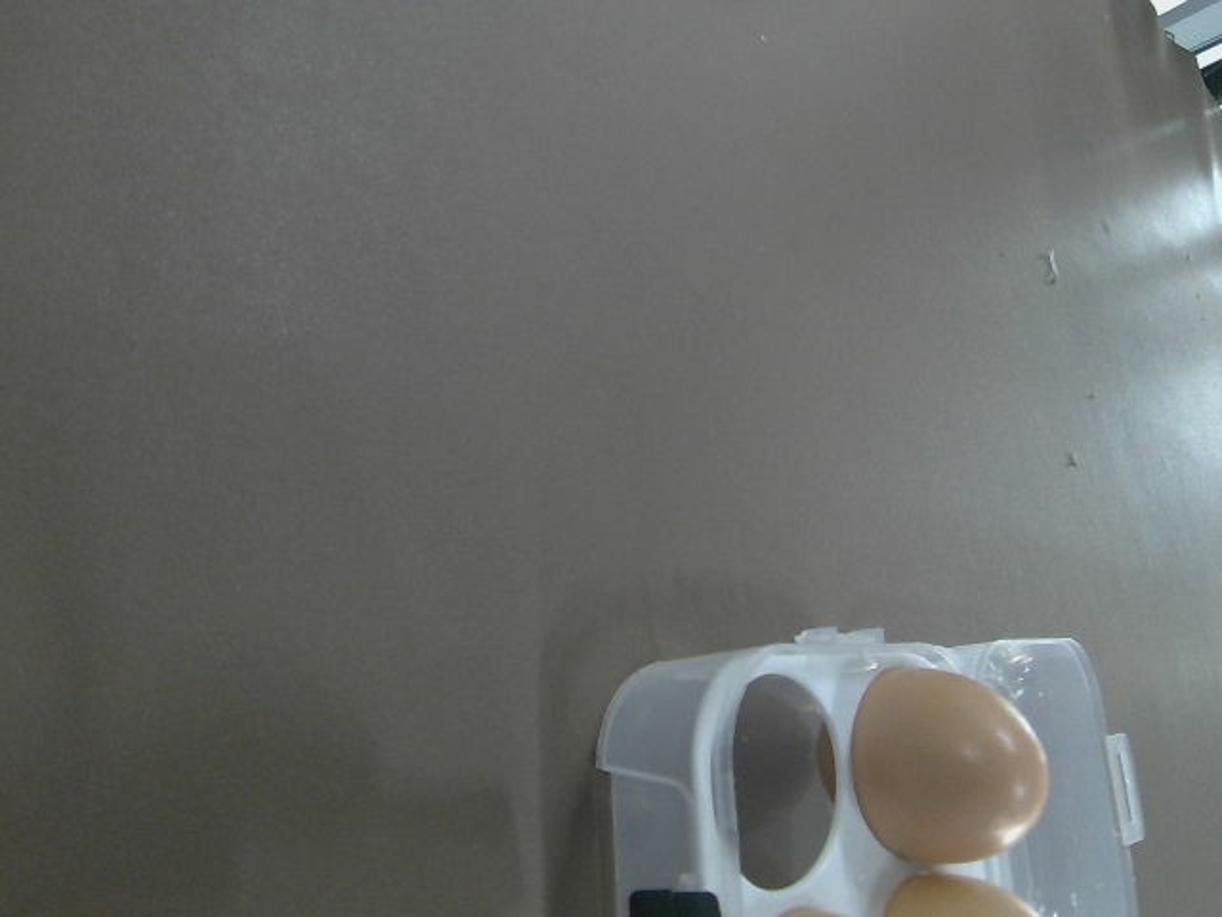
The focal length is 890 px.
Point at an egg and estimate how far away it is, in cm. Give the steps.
Position in the image: (949, 763)
Opposite edges: (852, 766), (1047, 766)
Apparent span = 1047 - 852 = 195 px
Real span: about 4.0 cm
Depth = focal length * real span / apparent span = 890 * 4.0 / 195 = 18.3 cm
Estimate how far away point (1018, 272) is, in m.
0.41
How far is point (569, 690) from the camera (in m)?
0.19
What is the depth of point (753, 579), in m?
0.24
